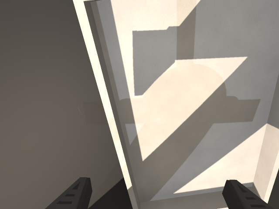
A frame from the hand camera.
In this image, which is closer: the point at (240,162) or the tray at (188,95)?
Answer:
The tray at (188,95)
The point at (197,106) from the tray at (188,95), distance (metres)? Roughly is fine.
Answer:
Approx. 0.02 metres
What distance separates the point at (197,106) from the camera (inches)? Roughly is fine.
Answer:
Approx. 8 inches
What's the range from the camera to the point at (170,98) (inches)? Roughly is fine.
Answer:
Approx. 7 inches
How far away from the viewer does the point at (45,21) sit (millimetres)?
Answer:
Approx. 151 millimetres
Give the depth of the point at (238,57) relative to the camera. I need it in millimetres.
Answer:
Approx. 171 millimetres
